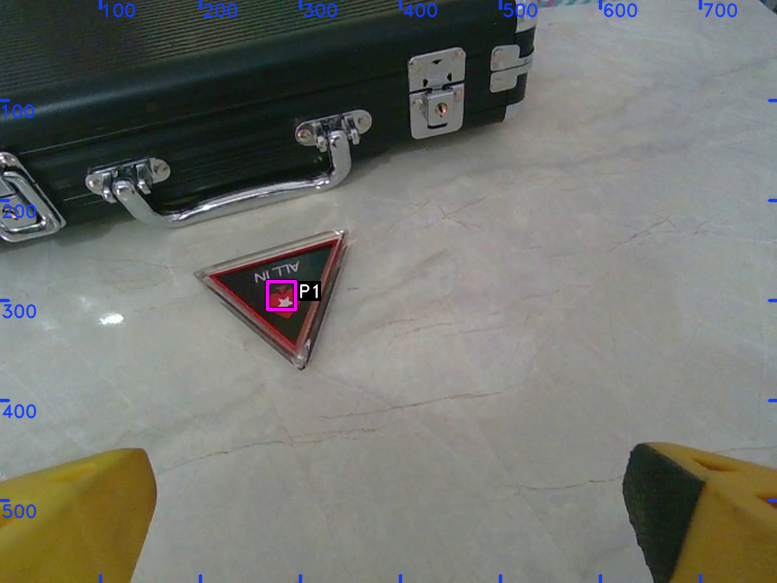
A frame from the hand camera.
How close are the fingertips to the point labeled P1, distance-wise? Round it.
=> 12cm
